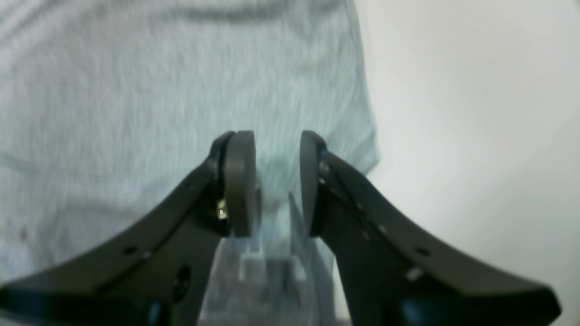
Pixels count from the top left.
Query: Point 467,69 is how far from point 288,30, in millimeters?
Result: 157 mm
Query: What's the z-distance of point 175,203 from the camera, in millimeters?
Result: 74 mm
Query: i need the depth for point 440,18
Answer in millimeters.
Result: 215 mm
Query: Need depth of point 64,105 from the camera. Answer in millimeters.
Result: 199 mm
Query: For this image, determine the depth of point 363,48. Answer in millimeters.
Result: 211 mm
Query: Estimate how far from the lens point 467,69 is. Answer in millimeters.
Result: 211 mm
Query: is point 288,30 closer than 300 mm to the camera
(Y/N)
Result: Y
